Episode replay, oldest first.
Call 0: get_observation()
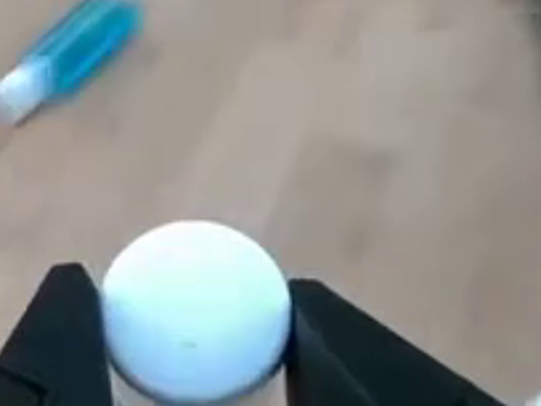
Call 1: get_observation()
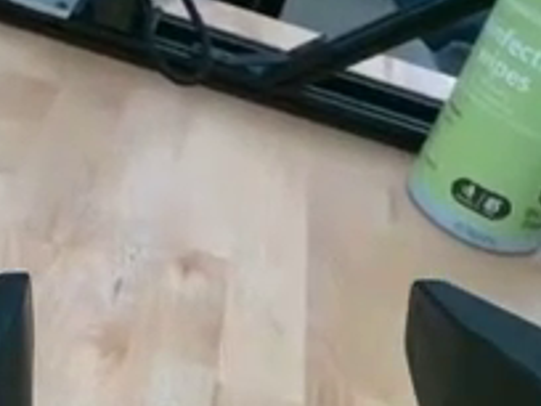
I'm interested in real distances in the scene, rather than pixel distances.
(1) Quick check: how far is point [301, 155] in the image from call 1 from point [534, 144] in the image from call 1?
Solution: Around 16.4 cm.
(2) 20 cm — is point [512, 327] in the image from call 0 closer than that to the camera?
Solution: No
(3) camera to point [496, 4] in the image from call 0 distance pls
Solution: 49.9 cm from the camera.
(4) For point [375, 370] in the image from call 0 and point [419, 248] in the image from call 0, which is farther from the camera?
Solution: Probably point [419, 248] in the image from call 0.
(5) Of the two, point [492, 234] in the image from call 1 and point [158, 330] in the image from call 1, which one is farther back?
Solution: point [492, 234] in the image from call 1
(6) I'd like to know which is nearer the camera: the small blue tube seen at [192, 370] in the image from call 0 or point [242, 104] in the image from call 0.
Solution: The small blue tube seen at [192, 370] in the image from call 0, by the look of it.
